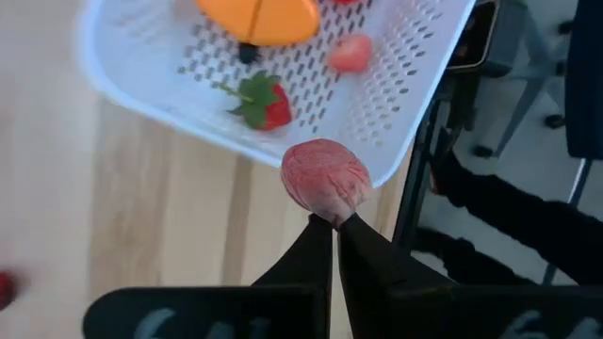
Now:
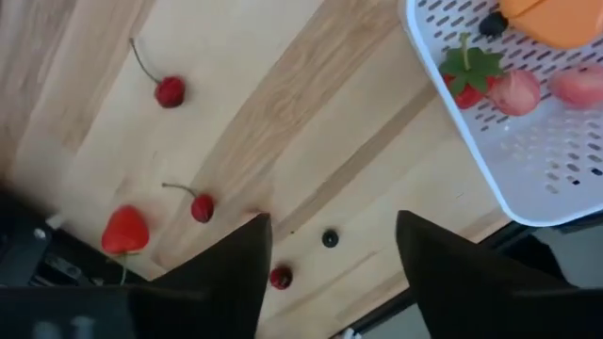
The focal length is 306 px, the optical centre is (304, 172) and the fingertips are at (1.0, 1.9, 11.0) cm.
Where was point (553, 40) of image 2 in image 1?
[298, 35]
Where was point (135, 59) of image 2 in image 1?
out of view
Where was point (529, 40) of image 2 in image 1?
[288, 46]
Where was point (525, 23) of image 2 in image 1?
[262, 37]
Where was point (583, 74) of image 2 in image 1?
[342, 46]
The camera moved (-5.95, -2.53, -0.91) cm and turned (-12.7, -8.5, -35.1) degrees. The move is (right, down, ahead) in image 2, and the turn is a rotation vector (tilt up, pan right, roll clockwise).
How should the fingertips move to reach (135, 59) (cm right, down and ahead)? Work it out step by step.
Same point in image 1: out of view, so can't triangulate
Depth ≈ 22.3 cm
Right of the camera ≈ -12.4 cm
Down from the camera ≈ -8.4 cm
Offset = (right, down, depth) - fingertips = (-12.4, -8.4, 22.3) - (1.0, 1.9, 11.0) = (-13.4, -10.3, 11.3) cm
Would the fingertips close on that exact spot? no
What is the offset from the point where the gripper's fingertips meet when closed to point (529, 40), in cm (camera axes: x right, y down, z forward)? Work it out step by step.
Same point in image 1: (288, 46)
Lens distortion: small
Without the rotation = (288, 46) rotated by (12.7, 8.5, 35.1) degrees = (441, -12)
Disparity in x = 441 - 529 = -88 px
Pixels from centre = 441 - 304 = 137 px
Depth = (focal length × move right - pixels from centre × move ahead) / disparity = (306 × (-5.95) - 137 × (-0.91)) / (-88) = (-1820.7 - (-124.67)) / (-88) = -1696.03 / (-88) = 19.3 cm
Right of the camera ≈ 14.4 cm
Down from the camera ≈ -8.4 cm
Offset = (right, down, depth) - fingertips = (14.4, -8.4, 19.3) - (1.0, 1.9, 11.0) = (13.4, -10.3, 8.3) cm
Would the fingertips close on that exact spot? no
